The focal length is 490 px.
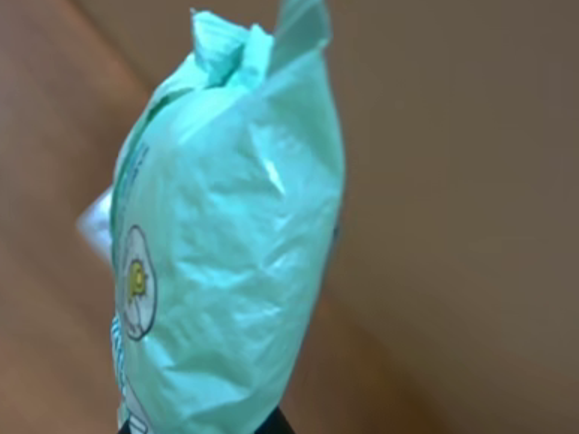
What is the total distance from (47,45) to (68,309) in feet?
0.88

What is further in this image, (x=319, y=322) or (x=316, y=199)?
(x=319, y=322)

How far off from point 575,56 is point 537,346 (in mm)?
285

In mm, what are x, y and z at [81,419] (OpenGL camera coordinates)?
(-180, -177, -392)

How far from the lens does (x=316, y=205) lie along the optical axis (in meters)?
0.07

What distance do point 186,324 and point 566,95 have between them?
358mm

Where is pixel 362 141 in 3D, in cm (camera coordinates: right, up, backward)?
(6.3, 6.7, -44.9)

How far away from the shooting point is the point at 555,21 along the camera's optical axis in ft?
1.08

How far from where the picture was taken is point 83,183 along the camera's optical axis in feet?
1.48

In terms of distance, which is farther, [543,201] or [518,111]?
[543,201]

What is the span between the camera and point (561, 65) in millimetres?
340

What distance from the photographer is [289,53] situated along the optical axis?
65 mm

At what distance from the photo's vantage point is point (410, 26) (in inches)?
14.44

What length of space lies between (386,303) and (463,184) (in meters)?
0.18

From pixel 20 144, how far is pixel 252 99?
440 mm

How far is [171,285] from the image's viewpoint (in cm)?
6.3

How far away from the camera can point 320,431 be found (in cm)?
54.5

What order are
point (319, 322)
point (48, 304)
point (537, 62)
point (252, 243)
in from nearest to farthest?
point (252, 243) → point (537, 62) → point (48, 304) → point (319, 322)

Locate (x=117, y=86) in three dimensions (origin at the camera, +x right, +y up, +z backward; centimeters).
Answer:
(-18.5, 14.1, -50.4)

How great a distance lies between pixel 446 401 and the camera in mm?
624

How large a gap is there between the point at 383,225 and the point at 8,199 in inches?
14.02

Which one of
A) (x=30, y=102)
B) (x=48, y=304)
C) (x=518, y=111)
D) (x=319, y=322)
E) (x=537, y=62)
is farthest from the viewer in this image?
(x=319, y=322)

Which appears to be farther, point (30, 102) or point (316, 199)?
point (30, 102)
